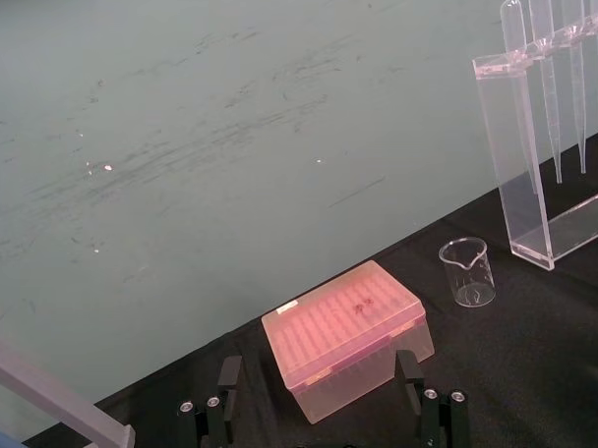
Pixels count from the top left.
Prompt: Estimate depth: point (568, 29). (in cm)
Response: about 29.0 centimeters

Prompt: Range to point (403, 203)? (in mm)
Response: about 742 millimeters

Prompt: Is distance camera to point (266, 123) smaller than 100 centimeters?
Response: yes

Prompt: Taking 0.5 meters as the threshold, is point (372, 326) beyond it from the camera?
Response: no

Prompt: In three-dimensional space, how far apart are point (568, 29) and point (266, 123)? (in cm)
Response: about 42.2 centimeters

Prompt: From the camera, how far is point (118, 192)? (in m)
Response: about 0.592 meters

